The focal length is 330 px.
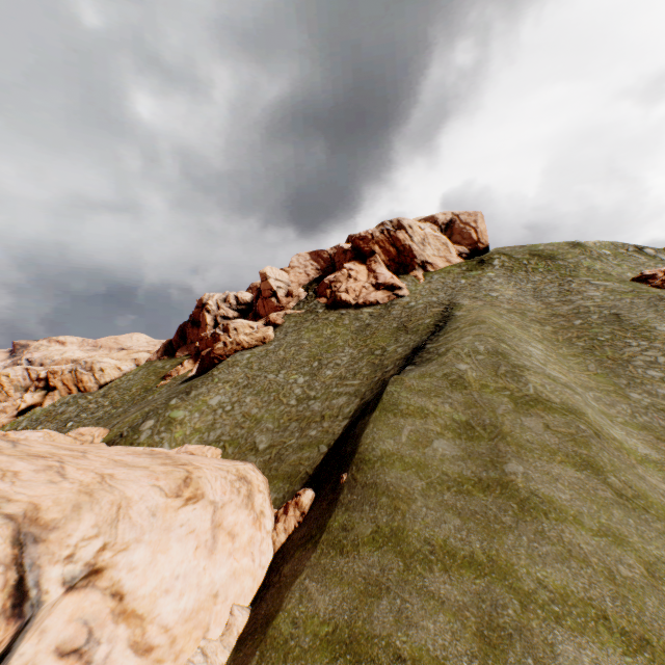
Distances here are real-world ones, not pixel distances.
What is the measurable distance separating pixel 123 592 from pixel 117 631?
0.77m

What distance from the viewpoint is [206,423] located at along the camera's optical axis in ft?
100

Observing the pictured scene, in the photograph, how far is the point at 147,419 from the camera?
3250cm

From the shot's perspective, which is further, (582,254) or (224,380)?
(582,254)

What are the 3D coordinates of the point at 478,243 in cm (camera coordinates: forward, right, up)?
(6084, 2671, 1626)

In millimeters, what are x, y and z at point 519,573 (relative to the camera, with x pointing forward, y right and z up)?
(9102, 5105, -6584)

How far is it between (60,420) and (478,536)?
61227 millimetres

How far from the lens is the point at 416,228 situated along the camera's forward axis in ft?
194

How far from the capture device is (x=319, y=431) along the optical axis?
24.7 metres

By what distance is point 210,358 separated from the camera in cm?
4328

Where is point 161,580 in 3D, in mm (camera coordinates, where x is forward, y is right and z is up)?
(9578, -4924, -7139)

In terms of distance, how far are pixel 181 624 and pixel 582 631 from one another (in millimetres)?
10386

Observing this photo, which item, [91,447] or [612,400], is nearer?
[91,447]

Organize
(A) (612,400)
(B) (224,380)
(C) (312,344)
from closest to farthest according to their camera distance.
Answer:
(A) (612,400) → (B) (224,380) → (C) (312,344)

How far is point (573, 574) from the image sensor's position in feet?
29.9

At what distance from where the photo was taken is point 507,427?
595 inches

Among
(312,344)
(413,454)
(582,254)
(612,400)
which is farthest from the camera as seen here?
(582,254)

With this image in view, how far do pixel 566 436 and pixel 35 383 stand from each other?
79981 millimetres

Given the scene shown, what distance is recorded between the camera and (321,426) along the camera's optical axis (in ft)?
82.8

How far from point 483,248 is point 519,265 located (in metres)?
11.5

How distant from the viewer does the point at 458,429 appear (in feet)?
50.9

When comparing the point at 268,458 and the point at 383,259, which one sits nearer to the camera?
the point at 268,458

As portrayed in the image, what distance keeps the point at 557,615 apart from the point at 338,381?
963 inches
